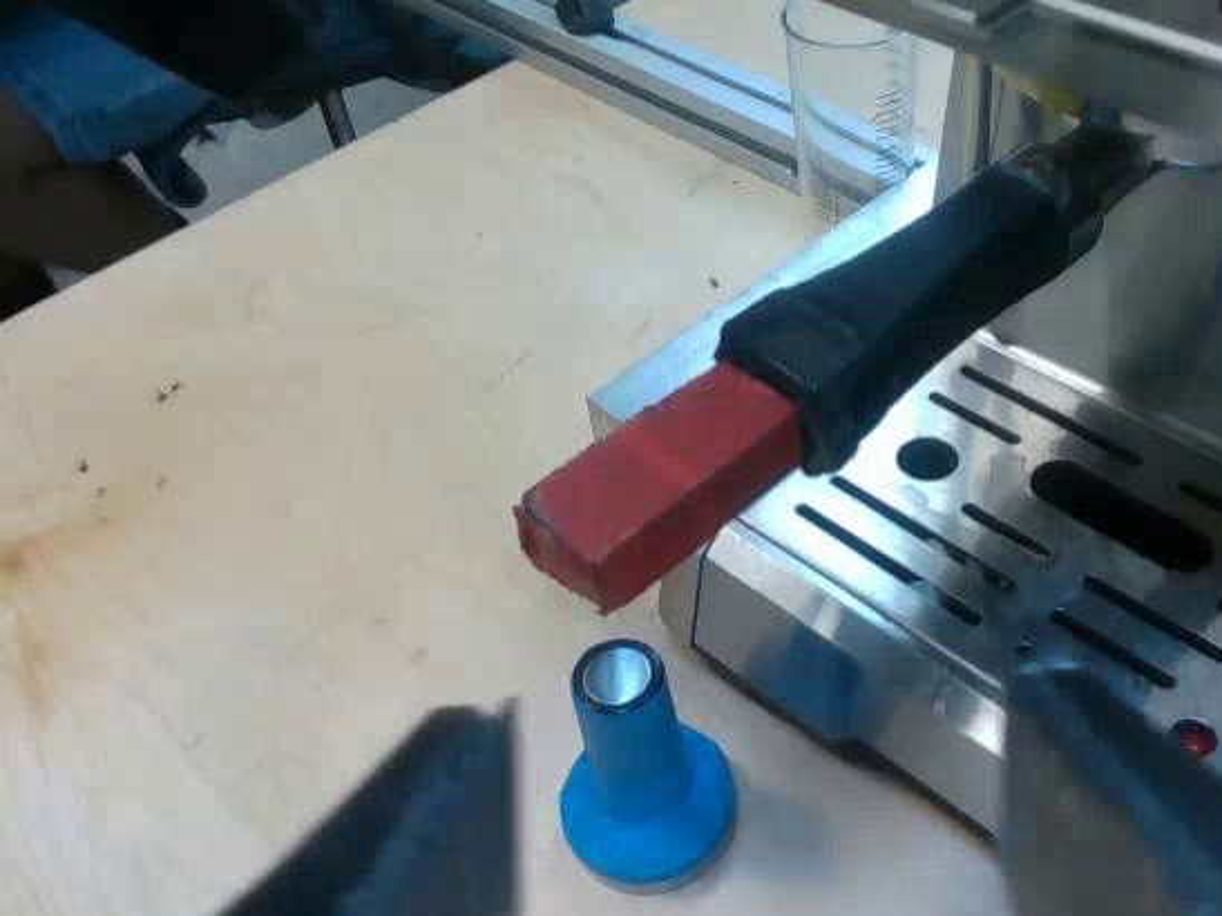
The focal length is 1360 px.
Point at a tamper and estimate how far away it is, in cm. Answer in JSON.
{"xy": [644, 771], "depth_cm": 36.4}
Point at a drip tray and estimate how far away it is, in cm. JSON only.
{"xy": [1118, 561], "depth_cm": 38.1}
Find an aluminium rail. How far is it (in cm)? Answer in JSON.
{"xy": [604, 59], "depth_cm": 67.8}
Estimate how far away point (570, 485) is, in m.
0.226
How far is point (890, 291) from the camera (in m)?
0.248
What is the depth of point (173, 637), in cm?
46.5
